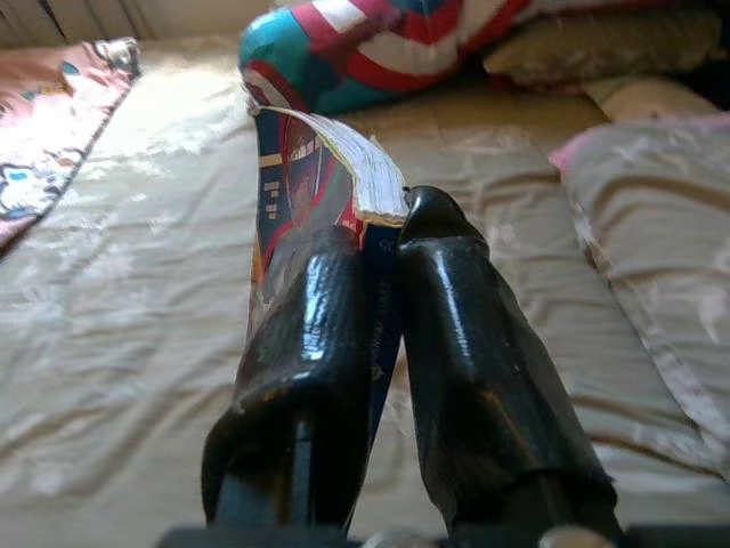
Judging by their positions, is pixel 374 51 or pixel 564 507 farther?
pixel 374 51

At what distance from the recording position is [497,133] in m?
0.79

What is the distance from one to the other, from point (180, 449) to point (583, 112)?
0.83 m

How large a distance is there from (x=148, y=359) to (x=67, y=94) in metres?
0.81

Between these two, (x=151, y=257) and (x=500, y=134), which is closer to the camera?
(x=151, y=257)

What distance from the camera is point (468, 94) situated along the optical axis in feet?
2.94

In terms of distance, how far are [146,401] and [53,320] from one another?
201 mm

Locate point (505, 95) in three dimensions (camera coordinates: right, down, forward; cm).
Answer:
(28.1, -33.9, 87.9)

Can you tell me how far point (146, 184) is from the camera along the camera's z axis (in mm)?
775

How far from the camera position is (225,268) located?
0.61 m

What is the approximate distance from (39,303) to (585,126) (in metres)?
0.89

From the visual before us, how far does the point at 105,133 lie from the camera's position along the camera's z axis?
90.6 centimetres

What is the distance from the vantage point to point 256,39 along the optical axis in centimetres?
81.8

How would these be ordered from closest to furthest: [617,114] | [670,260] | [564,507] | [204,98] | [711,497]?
1. [564,507]
2. [711,497]
3. [670,260]
4. [617,114]
5. [204,98]

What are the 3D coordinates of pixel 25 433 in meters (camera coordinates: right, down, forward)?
(-0.337, 0.164, 0.456)

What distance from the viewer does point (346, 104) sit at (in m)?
0.85

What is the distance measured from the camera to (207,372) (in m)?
0.49

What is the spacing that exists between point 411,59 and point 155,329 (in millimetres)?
618

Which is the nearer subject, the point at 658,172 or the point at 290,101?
the point at 658,172

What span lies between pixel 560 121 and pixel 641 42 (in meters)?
0.20

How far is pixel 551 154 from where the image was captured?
28.94 inches

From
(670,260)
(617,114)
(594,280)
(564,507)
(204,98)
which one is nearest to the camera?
(564,507)

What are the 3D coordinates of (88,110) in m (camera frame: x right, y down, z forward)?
(-0.574, -0.335, 0.950)
